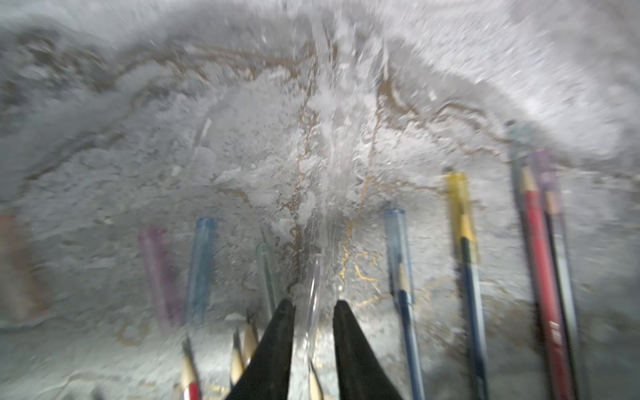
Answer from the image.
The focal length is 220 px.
Cam-frame gripper up/down to face the red pencil at column 536, row 228 = up
the red pencil at column 536, row 228 L/R of the jaws = right
the red pencil at column 536, row 228 camera distance = 5.1 inches
